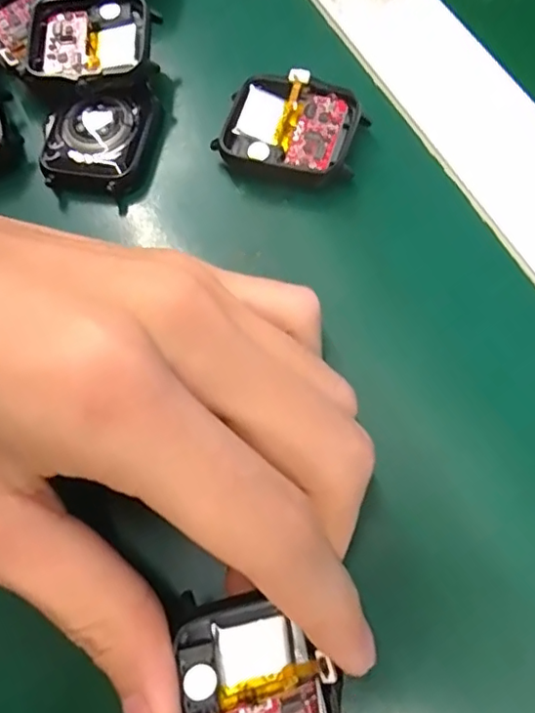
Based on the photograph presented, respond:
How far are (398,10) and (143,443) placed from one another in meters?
0.20

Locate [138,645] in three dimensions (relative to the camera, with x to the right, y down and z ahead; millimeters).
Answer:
(-27, 60, 118)

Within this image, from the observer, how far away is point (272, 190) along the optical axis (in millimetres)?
191

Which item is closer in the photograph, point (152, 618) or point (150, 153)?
point (152, 618)

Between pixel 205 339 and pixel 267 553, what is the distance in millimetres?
43

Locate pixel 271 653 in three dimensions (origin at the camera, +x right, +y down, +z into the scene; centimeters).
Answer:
(0.1, 6.9, 13.3)

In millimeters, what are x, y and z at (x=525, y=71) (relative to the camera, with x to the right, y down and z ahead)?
(390, -430, 858)

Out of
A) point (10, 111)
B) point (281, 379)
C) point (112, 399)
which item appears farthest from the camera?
point (10, 111)

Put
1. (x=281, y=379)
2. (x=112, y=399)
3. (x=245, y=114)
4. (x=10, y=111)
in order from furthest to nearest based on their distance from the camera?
(x=10, y=111) > (x=245, y=114) > (x=281, y=379) > (x=112, y=399)

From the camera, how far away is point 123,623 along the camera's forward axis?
0.12 m

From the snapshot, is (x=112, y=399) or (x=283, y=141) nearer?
(x=112, y=399)

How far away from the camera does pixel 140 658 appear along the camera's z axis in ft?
0.39

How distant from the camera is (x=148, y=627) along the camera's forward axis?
4.71 inches

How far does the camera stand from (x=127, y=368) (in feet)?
0.30

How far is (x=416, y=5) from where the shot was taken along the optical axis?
219mm

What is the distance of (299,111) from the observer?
0.635 feet

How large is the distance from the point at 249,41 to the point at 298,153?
0.11 metres

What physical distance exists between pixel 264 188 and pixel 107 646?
14.2 cm

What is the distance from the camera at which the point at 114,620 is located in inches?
4.66

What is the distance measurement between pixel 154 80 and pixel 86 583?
16.9 cm

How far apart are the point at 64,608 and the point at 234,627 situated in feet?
0.12

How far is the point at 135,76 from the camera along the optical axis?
198 millimetres

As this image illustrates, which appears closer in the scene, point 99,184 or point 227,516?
point 227,516
